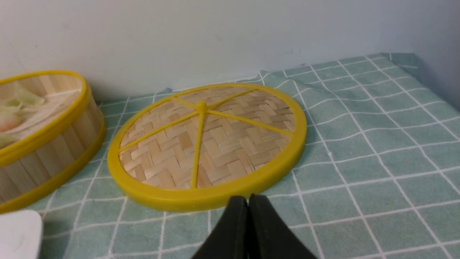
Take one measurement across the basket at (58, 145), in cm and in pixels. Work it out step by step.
Actual span ≈ 11.4 cm
Opposite edges: (17, 141), (102, 141)
Apparent span = 102 - 17 = 85 px
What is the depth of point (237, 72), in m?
0.593
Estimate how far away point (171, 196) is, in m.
0.336
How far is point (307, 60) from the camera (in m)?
0.592
